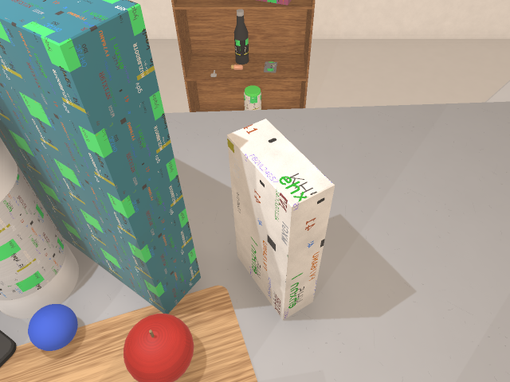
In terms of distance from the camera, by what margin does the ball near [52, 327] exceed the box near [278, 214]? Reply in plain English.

Depth difference is 6.6 centimeters.

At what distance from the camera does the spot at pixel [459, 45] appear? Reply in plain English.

Estimated at 256.0 centimeters.

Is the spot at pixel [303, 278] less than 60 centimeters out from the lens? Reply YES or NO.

YES

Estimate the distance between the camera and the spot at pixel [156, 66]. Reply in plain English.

I'd say 246.0 centimeters.

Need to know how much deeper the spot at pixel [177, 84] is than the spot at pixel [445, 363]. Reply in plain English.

Looks like 194.0 centimeters.

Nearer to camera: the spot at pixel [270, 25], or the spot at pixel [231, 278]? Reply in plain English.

Closer: the spot at pixel [231, 278]

